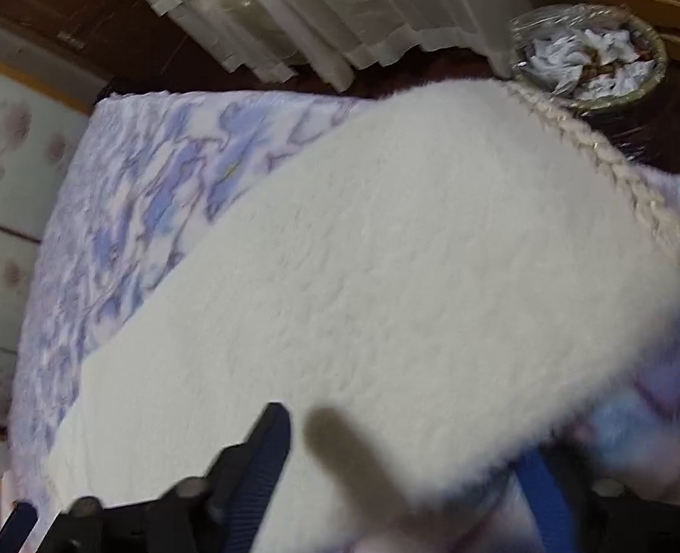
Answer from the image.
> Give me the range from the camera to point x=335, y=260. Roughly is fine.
15 cm
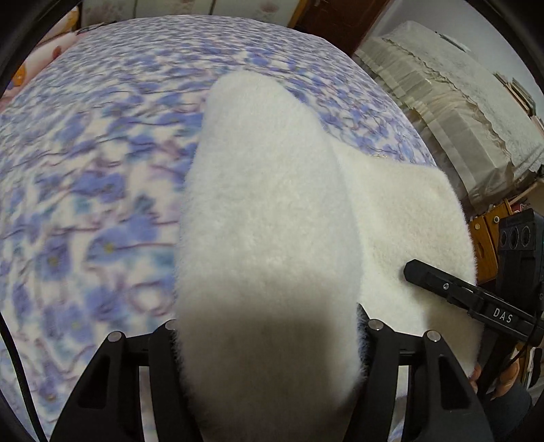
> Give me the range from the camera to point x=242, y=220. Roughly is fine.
11 cm
